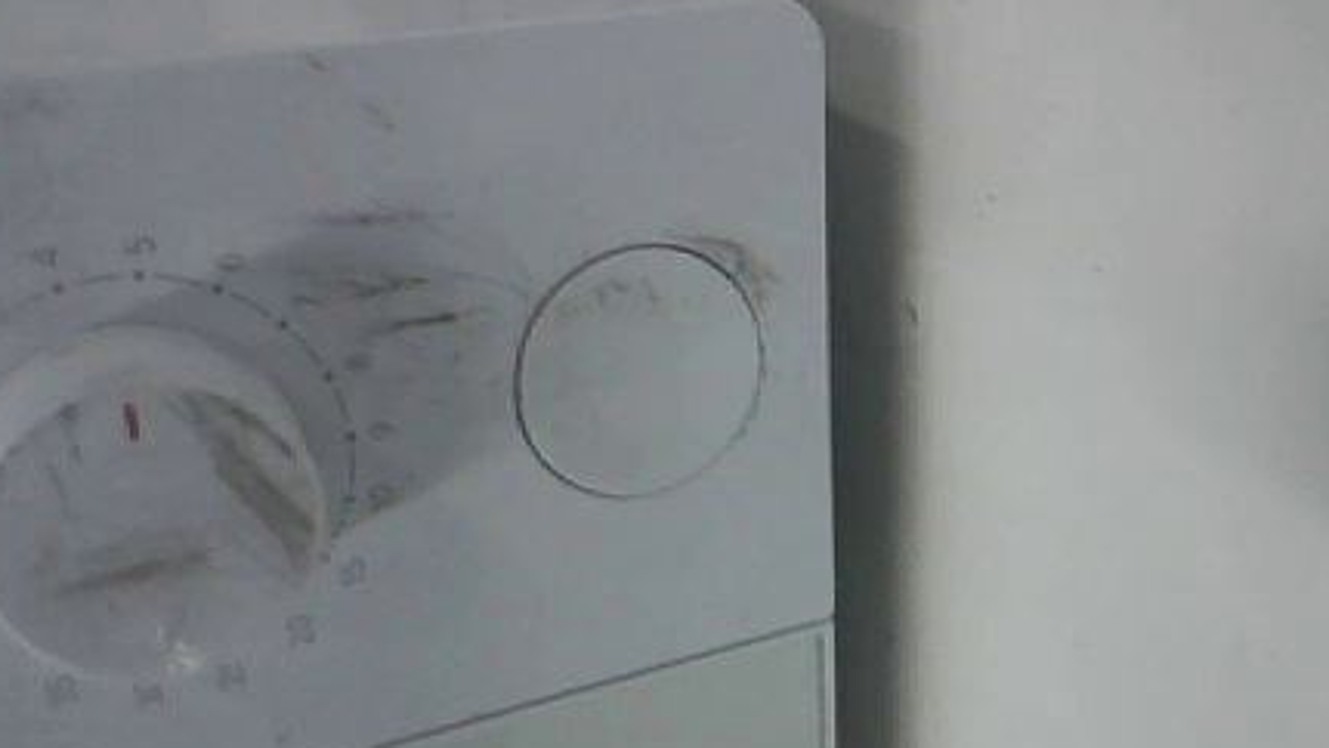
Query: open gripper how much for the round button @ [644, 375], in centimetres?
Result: 3.5
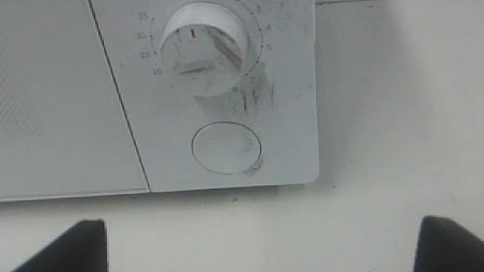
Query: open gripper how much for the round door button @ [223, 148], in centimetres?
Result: 3.5
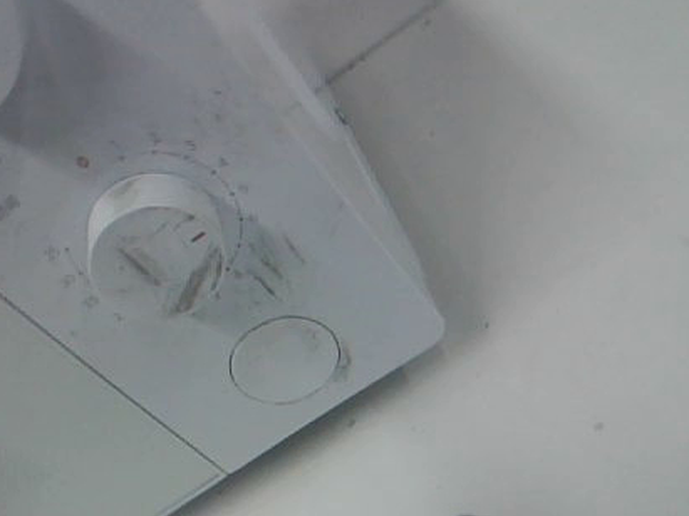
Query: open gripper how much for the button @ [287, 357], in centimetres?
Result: 3.5
